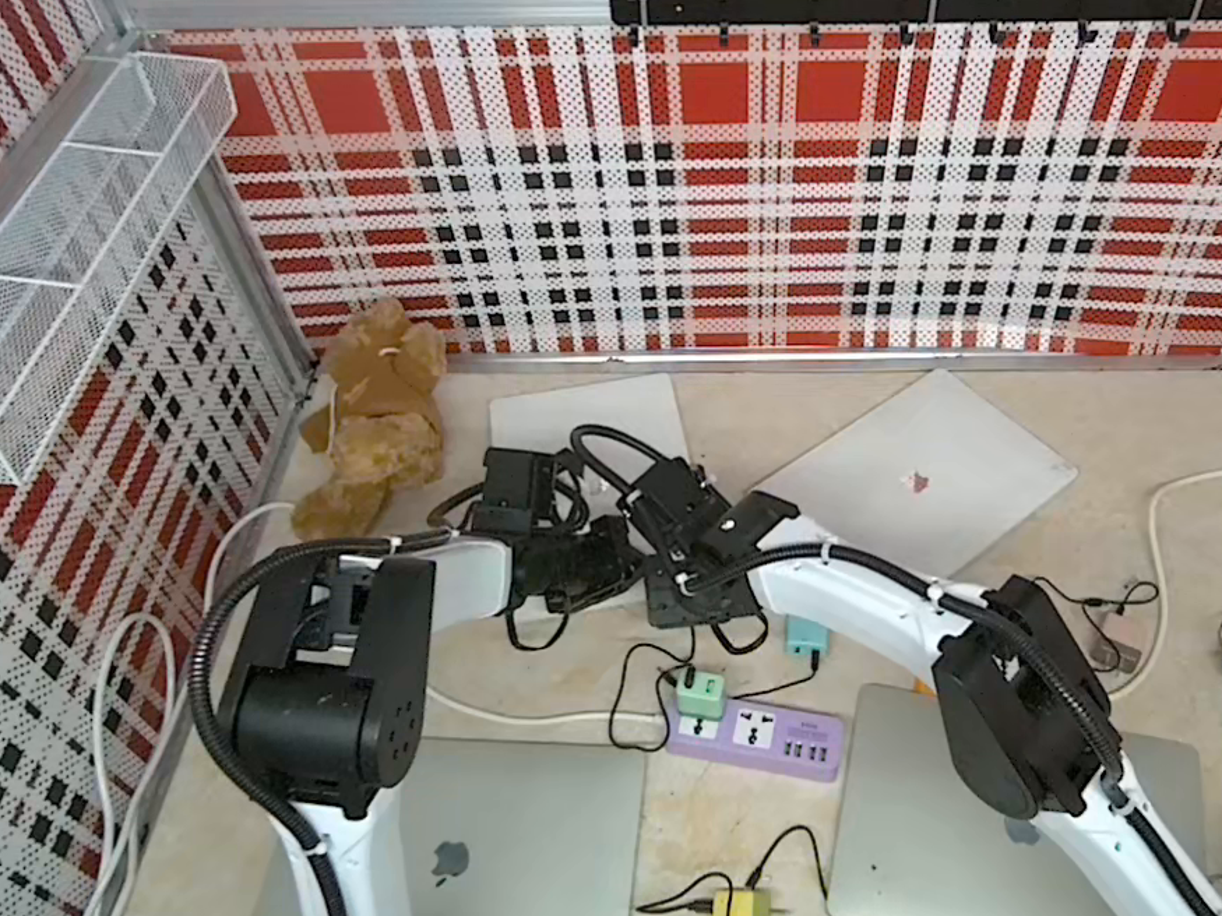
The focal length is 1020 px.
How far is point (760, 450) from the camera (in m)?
1.15
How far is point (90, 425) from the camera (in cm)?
88.8
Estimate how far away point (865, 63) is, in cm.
98.5
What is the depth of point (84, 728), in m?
0.87
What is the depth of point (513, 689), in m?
0.97
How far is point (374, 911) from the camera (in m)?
0.60
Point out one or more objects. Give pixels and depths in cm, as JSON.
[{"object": "black hook rail", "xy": [1176, 6], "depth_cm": 89.9}]
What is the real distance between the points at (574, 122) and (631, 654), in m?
0.53
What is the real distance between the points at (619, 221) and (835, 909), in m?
0.73
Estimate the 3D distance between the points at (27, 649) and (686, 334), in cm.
74.5
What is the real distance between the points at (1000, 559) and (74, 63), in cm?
96.0
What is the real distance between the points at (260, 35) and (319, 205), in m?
0.19
